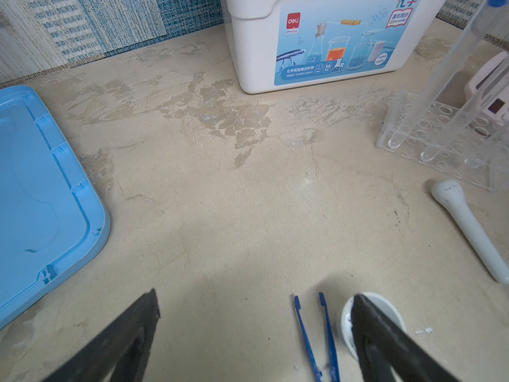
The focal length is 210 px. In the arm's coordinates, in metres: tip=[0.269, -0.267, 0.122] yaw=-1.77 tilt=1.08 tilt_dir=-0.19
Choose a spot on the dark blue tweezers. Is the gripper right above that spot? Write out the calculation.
Dark blue tweezers: pixel (331, 342)
Spot straight below the gripper: (254, 326)
Error right in the picture ≈ 0.061 m
Error up in the picture ≈ -0.011 m
Picture right, in the arm's axes = (cos(yaw), sin(yaw)) = (cos(-1.77), sin(-1.77)) = (-0.198, -0.980)
Picture up, in the arm's axes = (-sin(yaw), cos(yaw)) = (0.980, -0.198)
Move = error right × picture right + error up × picture up = 0.061 × (-0.198, -0.980) + (-0.011) × (0.980, -0.198) = (-0.023, -0.058) m
Goal = tip + move = (0.269, -0.267) + (-0.023, -0.058) = (0.246, -0.325) m
Length of the move = √((-0.023)² + (-0.058)²) = 0.062 m
Lined up (within 0.02 m)? 0.062 ≥ 0.02, so no
